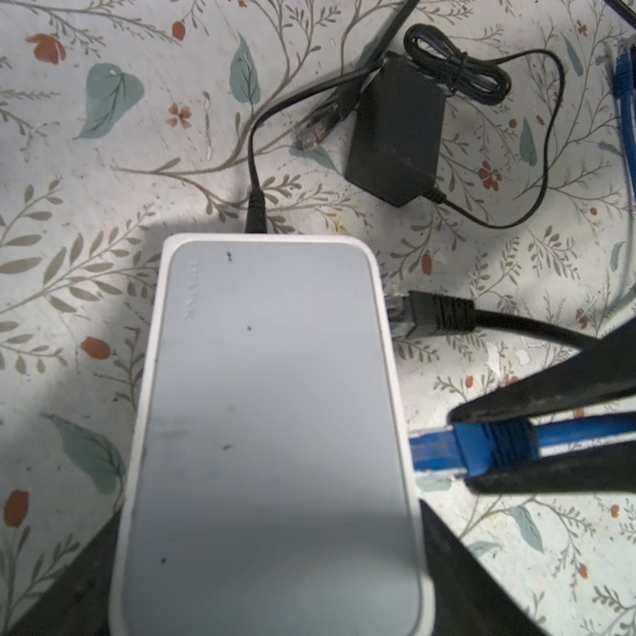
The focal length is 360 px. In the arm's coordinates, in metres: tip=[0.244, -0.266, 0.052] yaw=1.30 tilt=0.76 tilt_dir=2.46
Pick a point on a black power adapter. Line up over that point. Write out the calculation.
Black power adapter: at (400, 111)
Spot straight below the gripper: (268, 525)
Gap right in the picture ≈ 0.067 m
Gap up in the picture ≈ 0.147 m
Picture right, in the arm's axes = (cos(yaw), sin(yaw)) = (cos(1.30), sin(1.30)) = (0.267, 0.964)
Picture up, in the arm's axes = (-sin(yaw), cos(yaw)) = (-0.964, 0.267)
Move = gap right × picture right + gap up × picture up = 0.067 × (0.267, 0.964) + 0.147 × (-0.964, 0.267) = (-0.124, 0.104) m
New position = tip + move = (0.244, -0.266) + (-0.124, 0.104) = (0.120, -0.162) m
Distance to move = √((-0.124)² + 0.104²) = 0.162 m
Lined up already (within 0.02 m)? 0.162 ≥ 0.02, so no
